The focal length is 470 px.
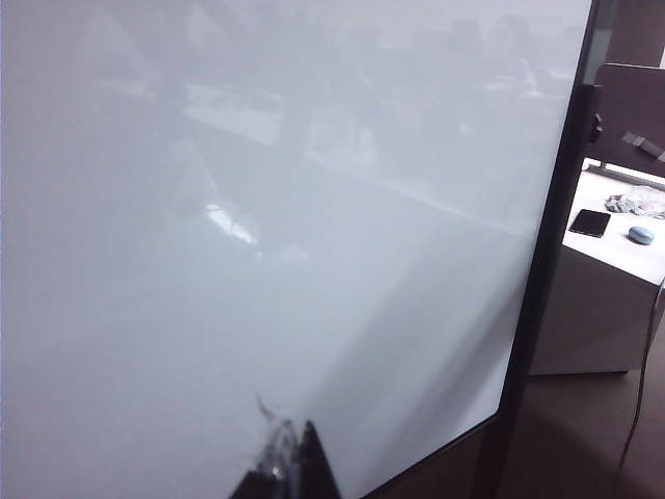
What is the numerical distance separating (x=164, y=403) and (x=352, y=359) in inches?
7.27

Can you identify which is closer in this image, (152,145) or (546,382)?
(152,145)

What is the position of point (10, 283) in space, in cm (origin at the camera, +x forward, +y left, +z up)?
(25.5, 17.8, -1.8)

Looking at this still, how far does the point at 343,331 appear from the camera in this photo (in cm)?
44.5

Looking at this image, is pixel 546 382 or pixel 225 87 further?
pixel 546 382

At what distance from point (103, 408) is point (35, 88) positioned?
20.8cm

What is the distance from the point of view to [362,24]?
33.0 centimetres

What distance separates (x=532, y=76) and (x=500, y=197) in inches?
4.91

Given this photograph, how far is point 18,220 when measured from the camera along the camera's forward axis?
0.245 meters

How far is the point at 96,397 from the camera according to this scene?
1.037 feet

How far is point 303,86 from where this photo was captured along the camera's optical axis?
32.0cm

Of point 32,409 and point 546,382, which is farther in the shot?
point 546,382

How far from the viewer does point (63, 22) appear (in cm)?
22.5

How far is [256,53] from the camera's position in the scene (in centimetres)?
29.0

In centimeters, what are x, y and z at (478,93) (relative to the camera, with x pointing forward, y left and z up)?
(43.3, -12.5, 14.4)

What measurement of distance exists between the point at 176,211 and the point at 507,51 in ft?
1.089

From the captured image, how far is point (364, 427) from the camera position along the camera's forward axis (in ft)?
1.733

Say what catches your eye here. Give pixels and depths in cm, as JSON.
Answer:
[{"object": "whiteboard", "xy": [261, 261], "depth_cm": 35.5}]
